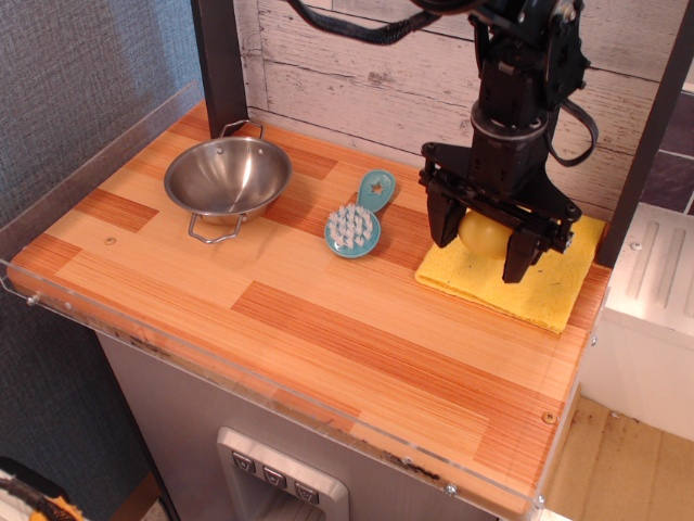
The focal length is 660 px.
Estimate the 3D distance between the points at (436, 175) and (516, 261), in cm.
7.3
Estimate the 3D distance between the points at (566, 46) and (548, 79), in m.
0.016
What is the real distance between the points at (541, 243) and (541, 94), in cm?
9.1
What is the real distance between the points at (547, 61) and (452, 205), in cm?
12.9
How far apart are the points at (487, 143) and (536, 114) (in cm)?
3.0
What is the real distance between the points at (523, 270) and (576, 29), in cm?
14.6
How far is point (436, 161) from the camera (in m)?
0.397
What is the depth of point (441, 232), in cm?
42.6
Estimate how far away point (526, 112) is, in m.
0.329
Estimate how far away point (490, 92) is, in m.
0.335
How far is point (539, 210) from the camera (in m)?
0.365
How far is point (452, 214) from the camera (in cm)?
42.1
